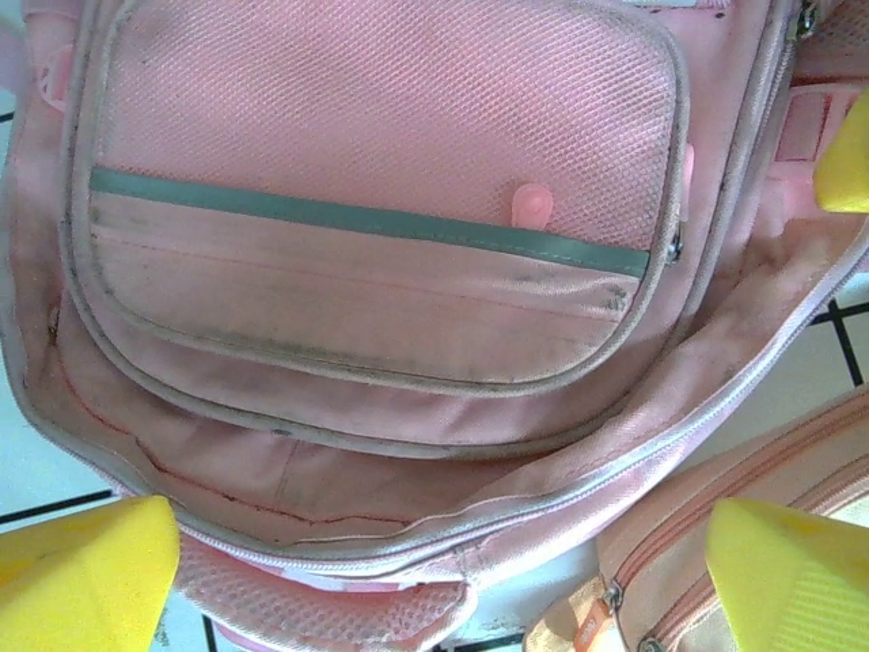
Suppose two copies of the zip at x=846, y=488 slid sideways at the same speed in opposite directions. Which way, left or right, is the one that exits the photo first going?
Answer: Right
Someone directly in front of the camera, looking back at it, wants to face the zip at x=846, y=488. Should they turn left or right?
Answer: Left
